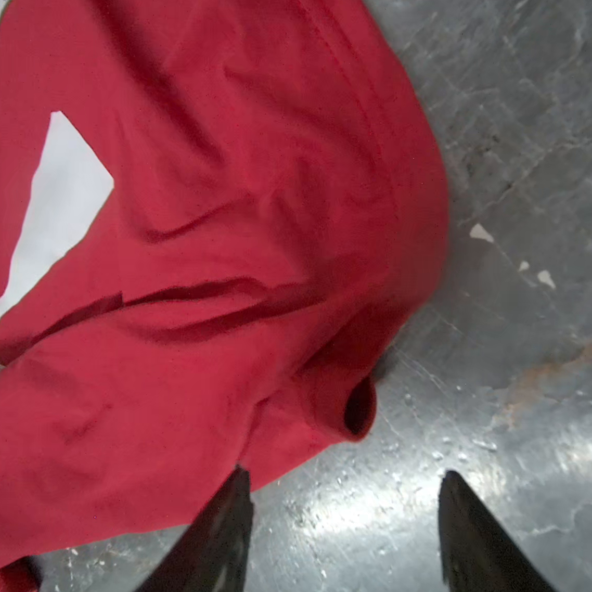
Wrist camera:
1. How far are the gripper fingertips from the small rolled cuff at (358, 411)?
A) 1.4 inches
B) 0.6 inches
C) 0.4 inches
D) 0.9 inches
A
